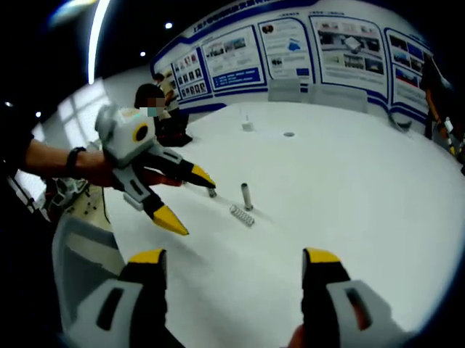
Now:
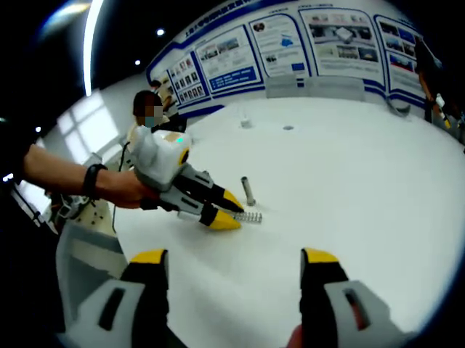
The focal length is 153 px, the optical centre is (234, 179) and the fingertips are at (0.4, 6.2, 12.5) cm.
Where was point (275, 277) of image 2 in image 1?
[272, 279]
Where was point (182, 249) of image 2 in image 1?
[179, 248]
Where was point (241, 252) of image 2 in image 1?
[239, 254]
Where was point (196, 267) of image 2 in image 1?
[194, 267]
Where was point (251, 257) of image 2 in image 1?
[249, 259]
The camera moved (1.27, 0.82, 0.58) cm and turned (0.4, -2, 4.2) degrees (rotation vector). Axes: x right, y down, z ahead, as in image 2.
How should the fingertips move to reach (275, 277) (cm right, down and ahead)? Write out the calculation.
Match in image 1: (272, 279)
Lens distortion: large, but it mostly cancels out here
With the camera's turn undone = (272, 279) rotated by (-0.4, 2, -4.2) degrees = (285, 278)
Shift in x = 285 - 275 = 10 px
Pixels from centre = 285 - 234 = 51 px
Depth = (focal length * move right - pixels from centre * move ahead) / shift = (153 * 1.27 - 51 * 0.58) / 10 = (194.31 - 29.58) / 10 = 164.73 / 10 = 16.5 cm
Right of the camera: about 5.3 cm
Down from the camera: about 12.8 cm
Offset = (right, down, depth) - fingertips = (5.3, 12.8, 16.5) - (0.4, 6.2, 12.5) = (4.9, 6.6, 4.0) cm
Would the fingertips close on that exact spot? no
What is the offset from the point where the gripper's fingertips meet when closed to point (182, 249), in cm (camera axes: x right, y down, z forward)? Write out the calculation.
Match in image 1: (179, 248)
Lens distortion: too large to triangulate
Depth: about 23.2 cm
Right of the camera: about -9.1 cm
Down from the camera: about 12.1 cm
Offset = (right, down, depth) - fingertips = (-9.1, 12.1, 23.2) - (0.4, 6.2, 12.5) = (-9.5, 5.9, 10.7) cm
Would the fingertips close on that exact spot? no
